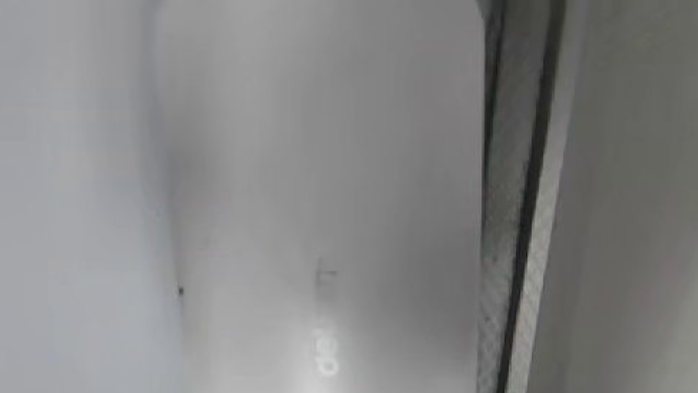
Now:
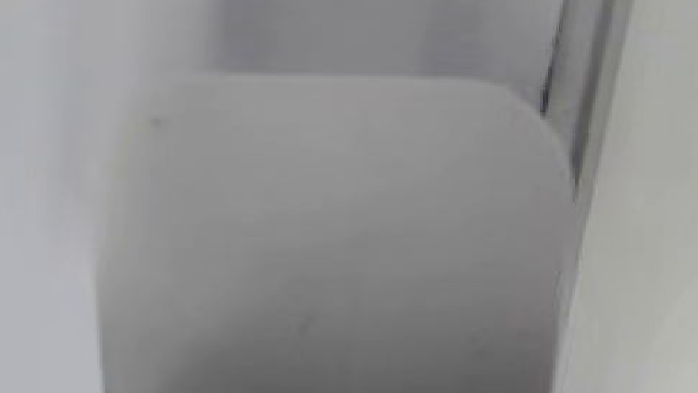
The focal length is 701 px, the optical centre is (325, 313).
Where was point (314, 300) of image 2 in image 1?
out of view
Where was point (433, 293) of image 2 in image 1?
out of view
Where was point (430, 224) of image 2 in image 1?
out of view
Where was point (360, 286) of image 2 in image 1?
out of view
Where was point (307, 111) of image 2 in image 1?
out of view
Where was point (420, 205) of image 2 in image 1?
out of view
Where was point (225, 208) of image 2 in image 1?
out of view
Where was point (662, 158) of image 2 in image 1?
out of view
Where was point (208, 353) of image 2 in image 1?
out of view
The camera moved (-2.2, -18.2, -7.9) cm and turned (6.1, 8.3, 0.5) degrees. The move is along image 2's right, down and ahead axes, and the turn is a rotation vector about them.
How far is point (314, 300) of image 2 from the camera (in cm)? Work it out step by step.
Match in image 1: out of view, so can't triangulate
Estimated depth: about 9.2 cm
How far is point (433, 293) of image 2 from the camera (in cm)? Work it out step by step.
Match in image 1: out of view, so can't triangulate
Estimated depth: about 9.2 cm
